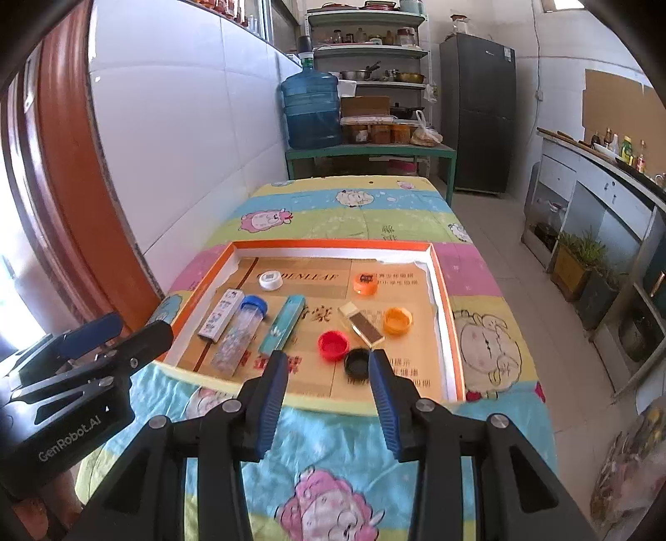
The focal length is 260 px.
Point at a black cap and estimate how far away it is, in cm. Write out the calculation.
Pixel: (357, 361)
Edge pixels: (356, 348), (356, 383)
Apparent span = 383 - 348 = 35 px
Physical span ~ 3.3 cm
Depth = focal length * physical span / apparent span = 260 * 3.3 / 35 = 24.5 cm
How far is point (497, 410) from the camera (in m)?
0.18
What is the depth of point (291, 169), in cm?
111.6
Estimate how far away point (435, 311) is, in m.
0.28
